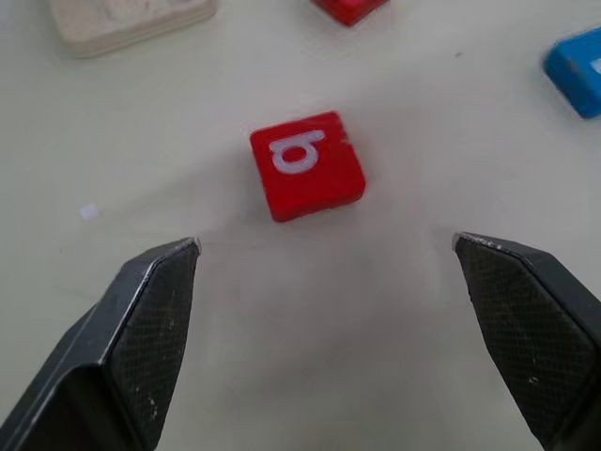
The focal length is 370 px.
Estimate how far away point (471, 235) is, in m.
0.095
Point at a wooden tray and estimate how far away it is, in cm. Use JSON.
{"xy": [130, 20], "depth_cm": 14.5}
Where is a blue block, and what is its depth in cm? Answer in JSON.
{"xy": [578, 69], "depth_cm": 12.9}
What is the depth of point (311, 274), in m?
0.111
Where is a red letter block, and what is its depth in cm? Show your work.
Pixel: (308, 165)
Endpoints: (262, 178), (354, 152)
Apparent span = sqrt((354 - 262)^2 + (178 - 152)^2) = 96 px
Actual span ≈ 3.0 cm
Distance = focal length * actual span / apparent span = 370 * 3.0 / 96 = 11.6 cm
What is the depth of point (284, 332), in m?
0.103
